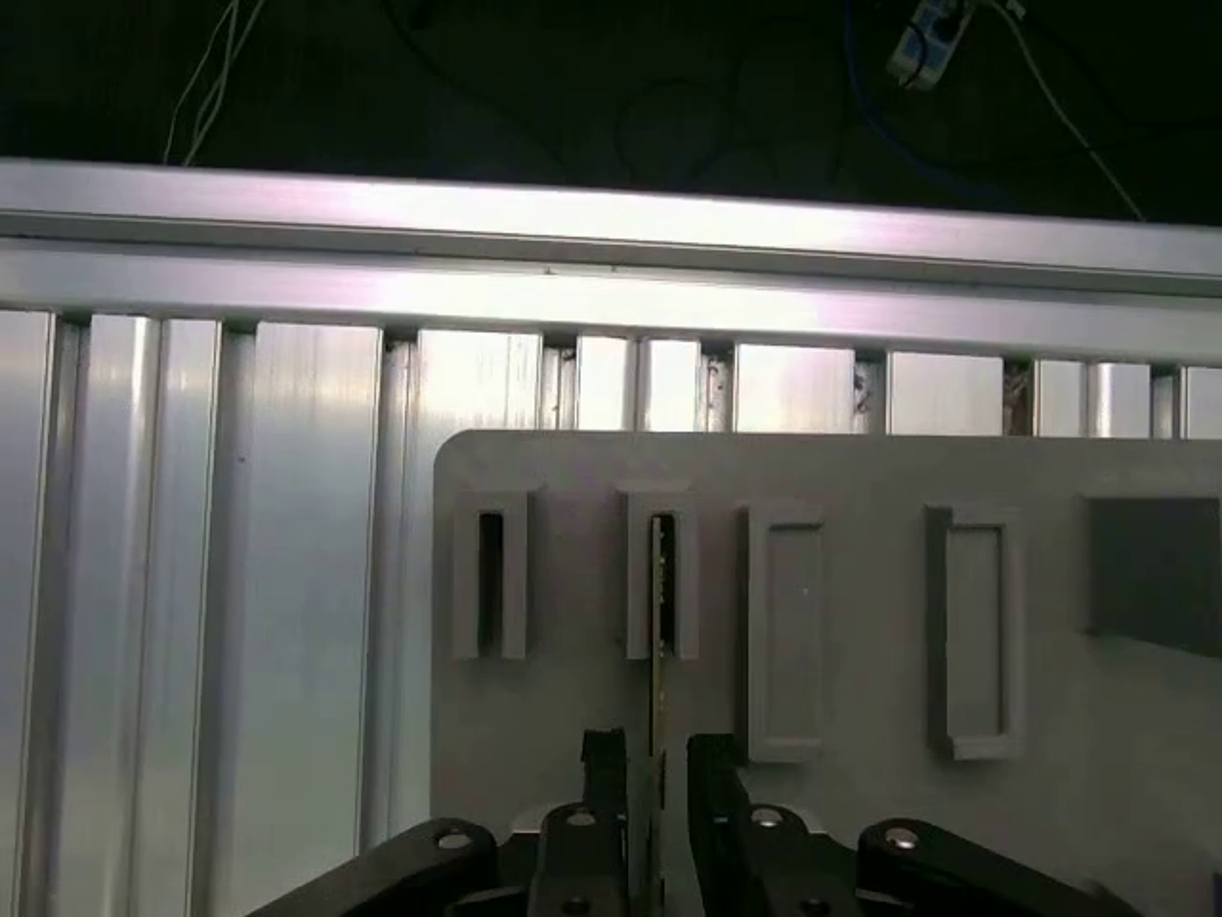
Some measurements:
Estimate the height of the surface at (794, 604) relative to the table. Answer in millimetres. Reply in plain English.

Its height is 18 mm.

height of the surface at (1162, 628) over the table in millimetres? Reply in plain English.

Its height is 32 mm.

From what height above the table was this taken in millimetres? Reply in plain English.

It's 190 mm up.

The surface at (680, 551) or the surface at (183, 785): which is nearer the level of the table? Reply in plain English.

It's the surface at (183, 785).

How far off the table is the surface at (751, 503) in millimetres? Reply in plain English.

Its height is 17 mm.

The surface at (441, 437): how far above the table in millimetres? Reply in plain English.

Its height is 0 mm.

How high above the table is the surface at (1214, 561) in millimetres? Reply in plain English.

It's 45 mm up.

